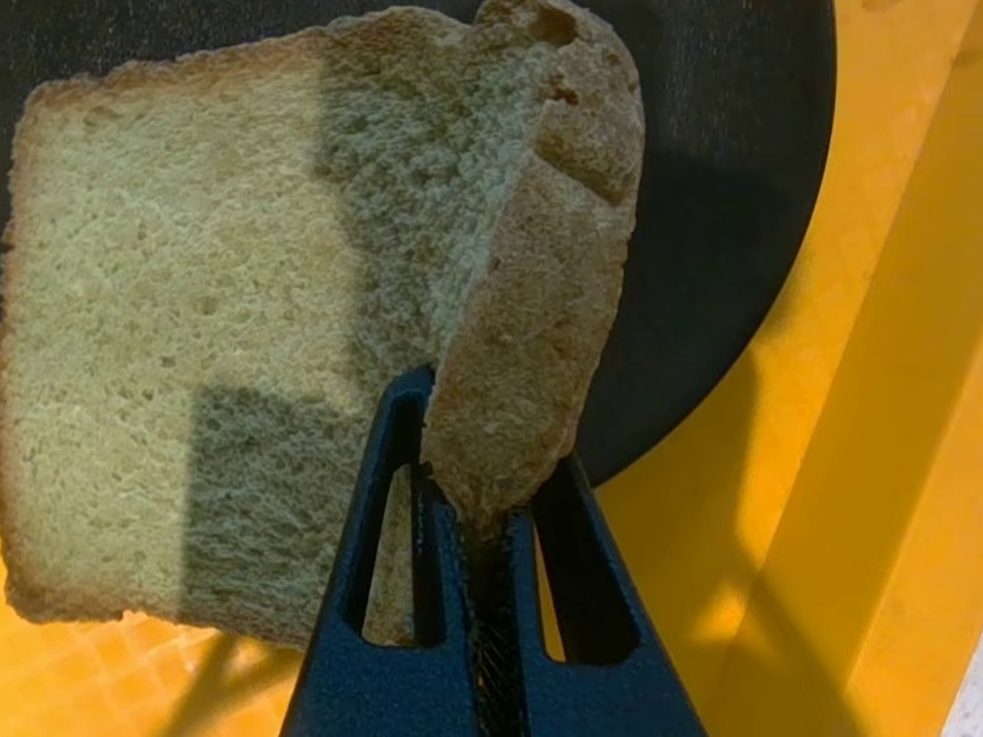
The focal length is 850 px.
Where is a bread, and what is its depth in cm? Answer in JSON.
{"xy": [320, 206], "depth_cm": 13.4}
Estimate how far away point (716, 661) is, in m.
0.211
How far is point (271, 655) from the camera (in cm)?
20.4
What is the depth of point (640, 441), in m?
0.180
